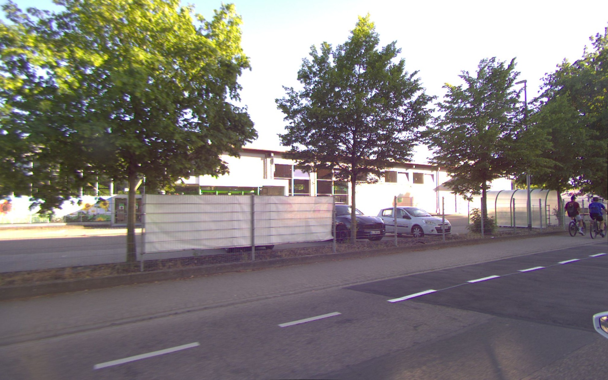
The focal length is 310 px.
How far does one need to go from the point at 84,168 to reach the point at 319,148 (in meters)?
6.37

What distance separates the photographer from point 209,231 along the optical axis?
7.40 meters

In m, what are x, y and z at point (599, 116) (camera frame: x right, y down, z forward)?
(18.46, -4.62, 19.65)

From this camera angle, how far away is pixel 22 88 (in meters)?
5.50

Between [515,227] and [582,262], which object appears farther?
[515,227]

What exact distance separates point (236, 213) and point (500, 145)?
1142cm

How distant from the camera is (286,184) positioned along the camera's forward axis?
27.2 m

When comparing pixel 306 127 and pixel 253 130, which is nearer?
pixel 253 130

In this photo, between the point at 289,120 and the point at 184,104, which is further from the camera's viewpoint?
the point at 289,120

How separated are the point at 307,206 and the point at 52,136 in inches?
231

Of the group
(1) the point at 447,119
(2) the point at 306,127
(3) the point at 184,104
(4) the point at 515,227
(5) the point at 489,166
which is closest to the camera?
(3) the point at 184,104

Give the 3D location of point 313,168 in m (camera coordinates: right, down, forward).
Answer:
(0.25, -0.79, 11.01)

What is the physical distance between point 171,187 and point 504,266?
8471 mm

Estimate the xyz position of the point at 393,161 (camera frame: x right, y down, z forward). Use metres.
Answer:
(3.25, -1.11, 11.59)

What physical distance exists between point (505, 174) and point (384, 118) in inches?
298

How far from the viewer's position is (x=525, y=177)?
16.5m

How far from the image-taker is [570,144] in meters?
16.6

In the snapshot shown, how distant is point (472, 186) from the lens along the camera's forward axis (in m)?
12.6

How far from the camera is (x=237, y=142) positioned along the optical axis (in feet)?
27.3

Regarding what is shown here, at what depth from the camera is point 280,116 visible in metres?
9.63

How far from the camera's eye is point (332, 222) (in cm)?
916

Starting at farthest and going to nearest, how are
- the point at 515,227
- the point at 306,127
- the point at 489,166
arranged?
1. the point at 515,227
2. the point at 489,166
3. the point at 306,127

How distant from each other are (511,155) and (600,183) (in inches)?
592
